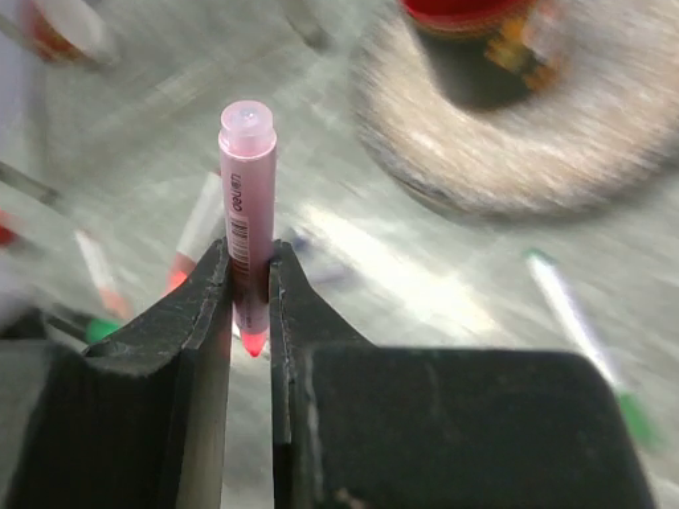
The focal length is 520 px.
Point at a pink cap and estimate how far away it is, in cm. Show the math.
Position in the image: (248, 135)
Opposite edges: (248, 101), (248, 156)
Apparent size = 156 − 101 = 55 px
Physical size ≈ 1.1 cm
Distance from the camera = focal length × physical size / apparent size = 520 × 1.1 / 55 = 10.4 cm
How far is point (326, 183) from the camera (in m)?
0.470
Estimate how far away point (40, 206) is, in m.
0.666
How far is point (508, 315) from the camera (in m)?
0.354
